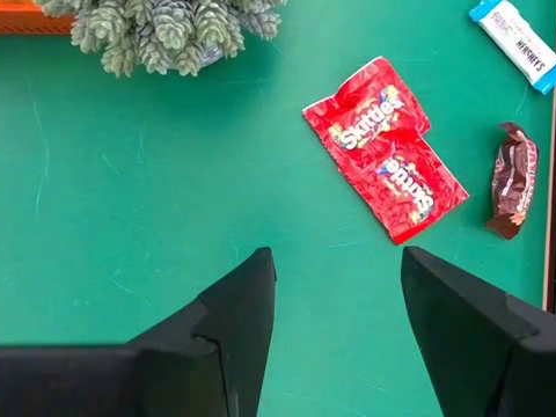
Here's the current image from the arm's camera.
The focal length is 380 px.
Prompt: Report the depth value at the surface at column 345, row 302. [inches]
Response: Estimated at 11.8 inches.

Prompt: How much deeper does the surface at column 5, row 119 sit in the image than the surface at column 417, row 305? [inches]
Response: 8.2 inches more distance.

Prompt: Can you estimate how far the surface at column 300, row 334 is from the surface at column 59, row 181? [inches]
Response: That's roughly 8.8 inches.

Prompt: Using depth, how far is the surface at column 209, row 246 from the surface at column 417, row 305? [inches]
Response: It's about 8.9 inches.

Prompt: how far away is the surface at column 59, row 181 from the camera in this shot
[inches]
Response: That's 11.8 inches.

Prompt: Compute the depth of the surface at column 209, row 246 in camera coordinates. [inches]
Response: Looks like 11.8 inches.

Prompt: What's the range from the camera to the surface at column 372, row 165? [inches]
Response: Roughly 11.8 inches.

